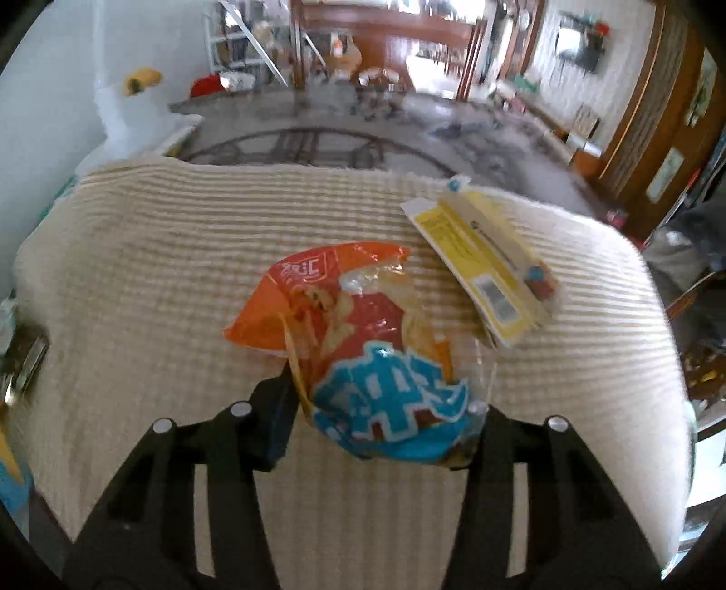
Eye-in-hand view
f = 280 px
Pixel <565, 234> is more remote from the camera than pixel <378, 261> by 11.1 cm.
The additional distance from the camera to pixel <218, 113>, beyond pixel <144, 243>, is 17.9 cm.
Of pixel <470, 168> and pixel <159, 340>, the one sitting further away is pixel <470, 168>.
The camera is separated from pixel <139, 155> by 22.4 cm.
A string stretched from pixel <218, 113> to pixel <144, 243> would measure 31.5 cm.
